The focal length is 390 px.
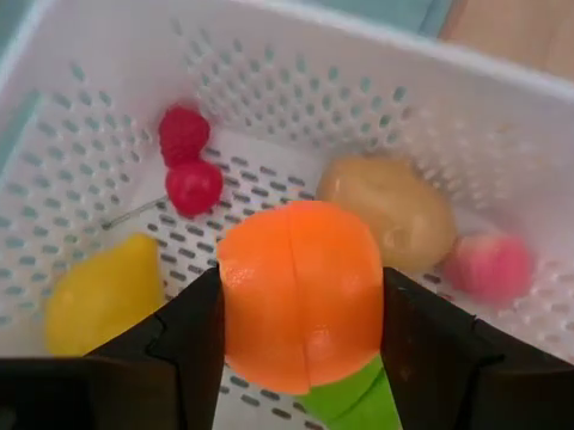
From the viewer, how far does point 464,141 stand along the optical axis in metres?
0.136

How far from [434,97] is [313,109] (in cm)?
4.4

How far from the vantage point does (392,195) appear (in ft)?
0.481

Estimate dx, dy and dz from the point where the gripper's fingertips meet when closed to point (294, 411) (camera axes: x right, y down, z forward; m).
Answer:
(-0.001, 0.065, 0.056)

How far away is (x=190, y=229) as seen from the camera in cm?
18.0

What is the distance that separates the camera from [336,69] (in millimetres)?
124

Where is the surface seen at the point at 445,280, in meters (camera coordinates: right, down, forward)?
(0.070, 0.029, 0.173)

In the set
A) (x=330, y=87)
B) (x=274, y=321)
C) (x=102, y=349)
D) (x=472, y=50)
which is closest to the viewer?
(x=102, y=349)

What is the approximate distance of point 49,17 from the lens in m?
0.109

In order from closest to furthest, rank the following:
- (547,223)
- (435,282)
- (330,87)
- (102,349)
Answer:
(102,349), (330,87), (547,223), (435,282)

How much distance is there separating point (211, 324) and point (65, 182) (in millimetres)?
97

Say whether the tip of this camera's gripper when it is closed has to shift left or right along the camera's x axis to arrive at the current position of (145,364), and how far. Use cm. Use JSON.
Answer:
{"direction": "left", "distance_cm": 2.5}

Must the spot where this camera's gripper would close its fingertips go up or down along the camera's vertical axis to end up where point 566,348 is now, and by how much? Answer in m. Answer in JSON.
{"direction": "down", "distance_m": 0.024}

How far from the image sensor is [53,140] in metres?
0.127

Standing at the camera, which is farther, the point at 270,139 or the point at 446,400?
the point at 270,139

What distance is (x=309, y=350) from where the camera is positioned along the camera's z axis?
86mm

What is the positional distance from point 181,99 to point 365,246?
117mm

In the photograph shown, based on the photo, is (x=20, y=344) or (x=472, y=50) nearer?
(x=20, y=344)

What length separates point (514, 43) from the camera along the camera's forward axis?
203 mm

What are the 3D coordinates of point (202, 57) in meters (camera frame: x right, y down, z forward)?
(-0.031, -0.058, 0.141)

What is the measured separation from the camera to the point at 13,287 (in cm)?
13.0

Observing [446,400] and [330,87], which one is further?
[330,87]

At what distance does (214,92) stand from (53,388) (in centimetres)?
14.4

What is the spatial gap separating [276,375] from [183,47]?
0.115m

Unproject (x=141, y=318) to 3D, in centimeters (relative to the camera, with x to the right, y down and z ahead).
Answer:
(-5.5, 3.9, 14.3)

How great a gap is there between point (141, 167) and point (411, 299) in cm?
14.3

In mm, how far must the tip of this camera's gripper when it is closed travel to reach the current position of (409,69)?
69
